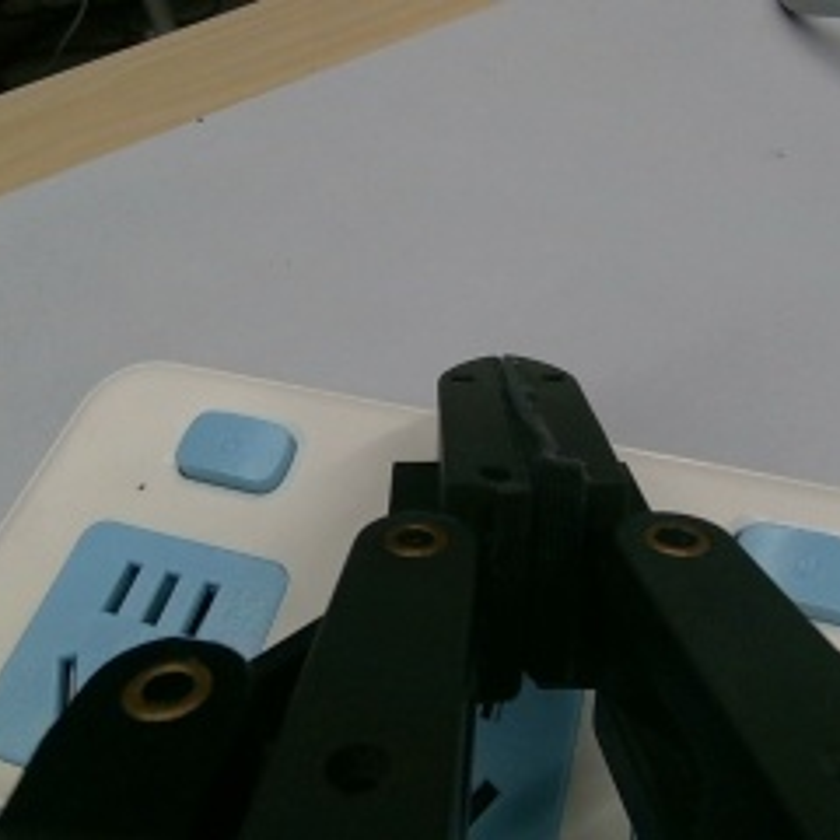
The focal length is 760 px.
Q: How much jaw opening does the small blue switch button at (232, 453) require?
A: 0.012m.
